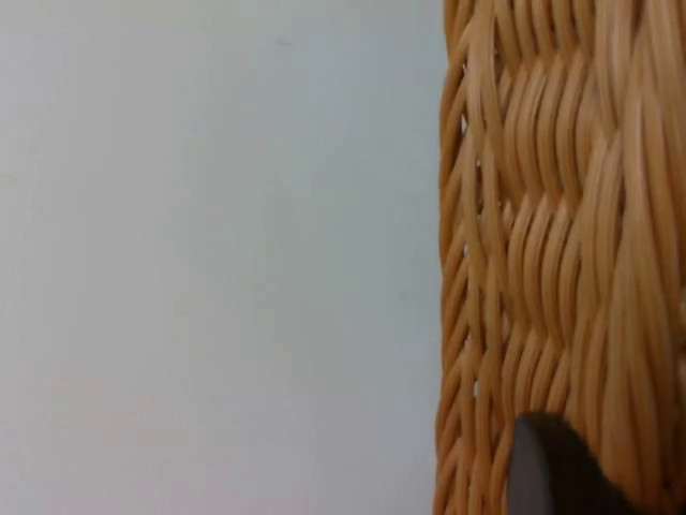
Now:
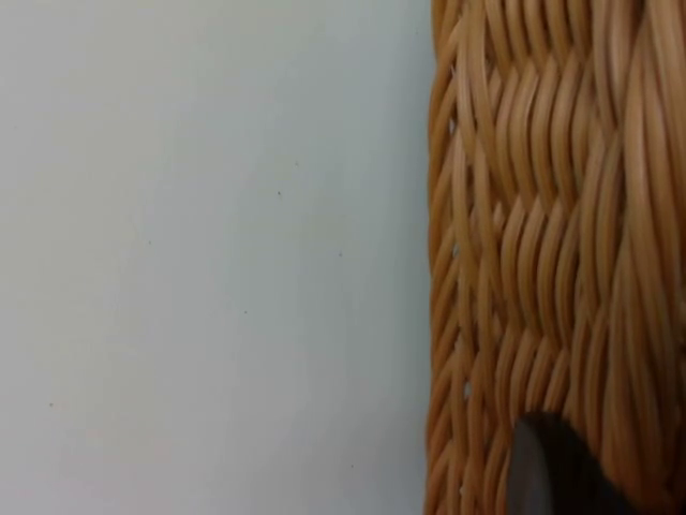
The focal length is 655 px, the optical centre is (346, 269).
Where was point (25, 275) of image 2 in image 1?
out of view
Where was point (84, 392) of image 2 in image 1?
out of view
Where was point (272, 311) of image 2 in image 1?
[7, 332]
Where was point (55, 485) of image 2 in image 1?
out of view
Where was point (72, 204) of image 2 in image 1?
out of view
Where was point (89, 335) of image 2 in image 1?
out of view
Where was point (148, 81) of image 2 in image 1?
out of view
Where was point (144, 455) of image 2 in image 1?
out of view
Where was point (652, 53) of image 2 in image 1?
moved
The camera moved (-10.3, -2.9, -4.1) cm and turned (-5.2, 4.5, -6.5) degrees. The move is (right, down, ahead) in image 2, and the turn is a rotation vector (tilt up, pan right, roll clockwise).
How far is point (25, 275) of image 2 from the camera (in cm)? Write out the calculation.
In image 1: out of view, so can't triangulate
Depth ≈ 20.4 cm
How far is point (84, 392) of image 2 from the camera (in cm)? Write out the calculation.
In image 1: out of view, so can't triangulate
Depth ≈ 21.8 cm
